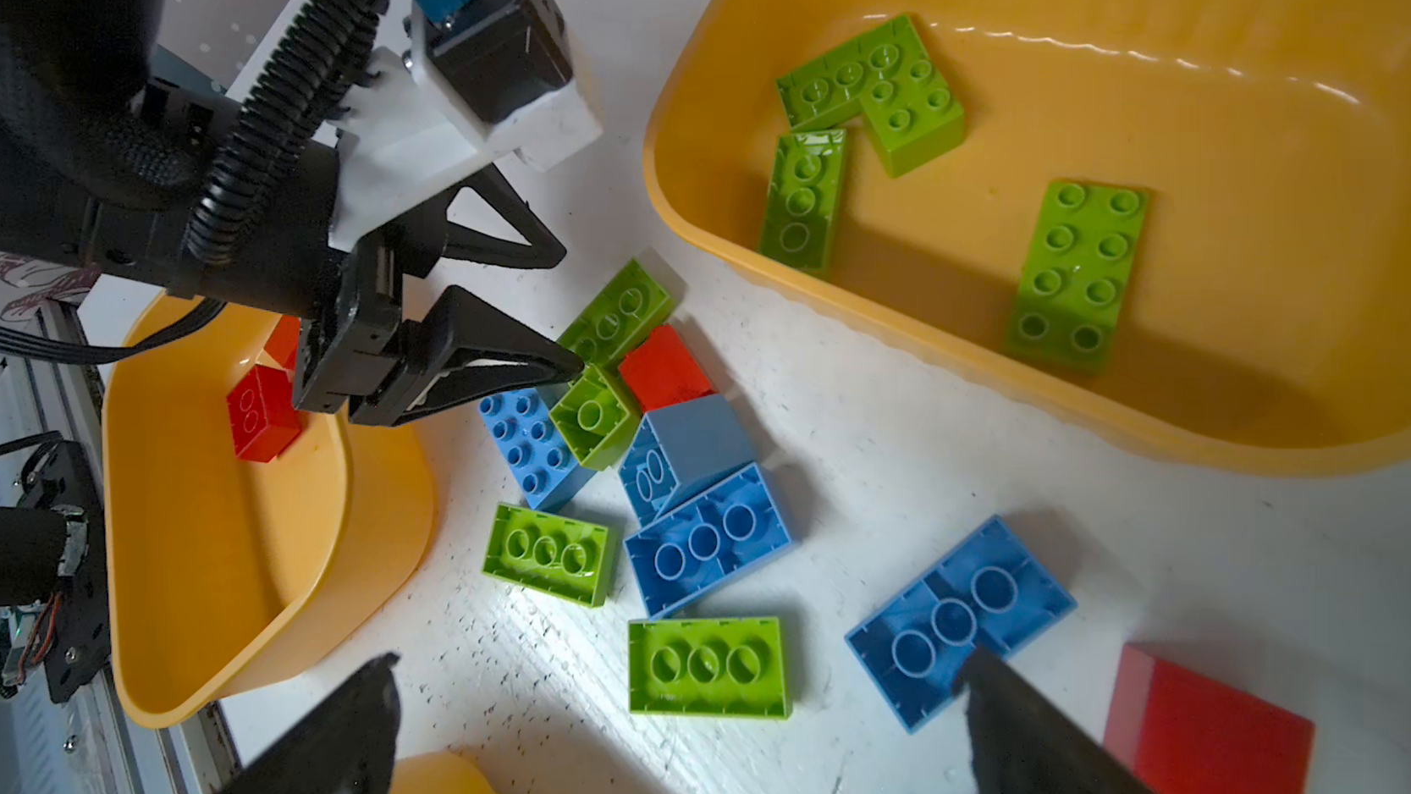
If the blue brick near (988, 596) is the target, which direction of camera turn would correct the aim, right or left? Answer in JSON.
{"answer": "right"}

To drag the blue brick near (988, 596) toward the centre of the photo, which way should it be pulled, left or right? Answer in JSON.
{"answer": "left"}

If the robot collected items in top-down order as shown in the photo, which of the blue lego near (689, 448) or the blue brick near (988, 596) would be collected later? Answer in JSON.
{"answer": "the blue brick"}

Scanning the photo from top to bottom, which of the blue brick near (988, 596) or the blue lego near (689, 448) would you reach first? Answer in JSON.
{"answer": "the blue lego"}

